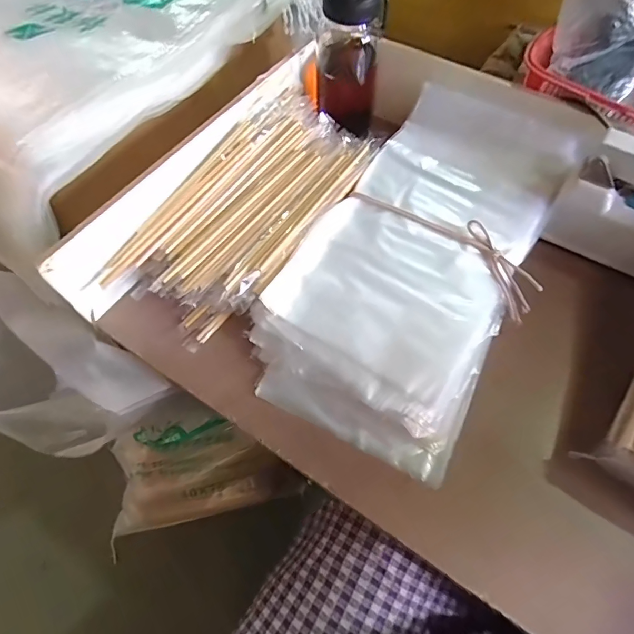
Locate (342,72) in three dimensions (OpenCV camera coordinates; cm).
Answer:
(3.4, -32.5, 54.5)

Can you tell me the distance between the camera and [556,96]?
1.552 ft

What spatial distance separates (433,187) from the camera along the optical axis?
50.0 cm

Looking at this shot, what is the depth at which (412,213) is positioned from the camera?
1.563 ft

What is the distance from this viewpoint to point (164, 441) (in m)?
0.77

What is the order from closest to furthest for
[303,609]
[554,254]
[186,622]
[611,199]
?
[303,609] → [611,199] → [554,254] → [186,622]

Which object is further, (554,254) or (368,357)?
(554,254)

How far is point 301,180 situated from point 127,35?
1.051ft

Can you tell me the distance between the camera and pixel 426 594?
38.3cm

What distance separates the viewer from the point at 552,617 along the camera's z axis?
421 mm

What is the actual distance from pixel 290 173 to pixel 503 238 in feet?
0.84

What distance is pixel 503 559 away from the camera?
17.74 inches

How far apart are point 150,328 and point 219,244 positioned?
124mm

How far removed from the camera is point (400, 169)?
1.696 ft

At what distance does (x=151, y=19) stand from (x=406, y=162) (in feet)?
1.29

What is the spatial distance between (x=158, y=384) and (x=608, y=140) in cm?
52.7

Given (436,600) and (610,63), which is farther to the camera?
(610,63)

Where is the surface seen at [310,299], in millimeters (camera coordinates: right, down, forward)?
(-7, -18, 429)

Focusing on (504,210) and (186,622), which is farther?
(186,622)

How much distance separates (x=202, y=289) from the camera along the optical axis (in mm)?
424

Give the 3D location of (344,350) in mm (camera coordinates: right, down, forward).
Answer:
(27, 34, 406)

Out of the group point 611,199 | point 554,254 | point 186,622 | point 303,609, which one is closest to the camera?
point 303,609

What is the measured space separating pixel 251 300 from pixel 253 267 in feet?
0.12
